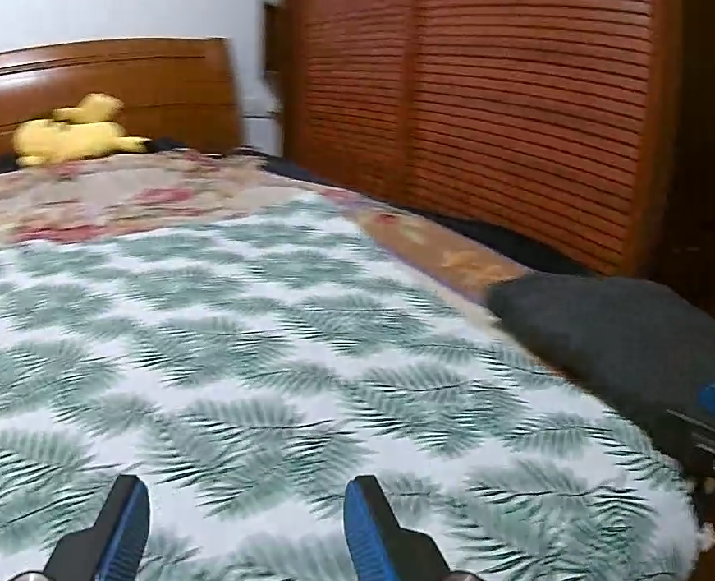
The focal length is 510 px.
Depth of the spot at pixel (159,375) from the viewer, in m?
The depth is 0.52 meters.
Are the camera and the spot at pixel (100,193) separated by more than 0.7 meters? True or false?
True.
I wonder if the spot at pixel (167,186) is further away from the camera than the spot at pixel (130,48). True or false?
False.
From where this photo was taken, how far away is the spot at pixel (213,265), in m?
About 0.83 meters.
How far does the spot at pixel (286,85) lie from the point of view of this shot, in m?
The spot at pixel (286,85) sits about 1.84 meters away.
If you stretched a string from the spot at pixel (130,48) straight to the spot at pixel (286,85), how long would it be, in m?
Roughly 0.64 meters in a straight line.
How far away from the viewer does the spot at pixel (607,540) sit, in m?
Looks like 0.35 meters.
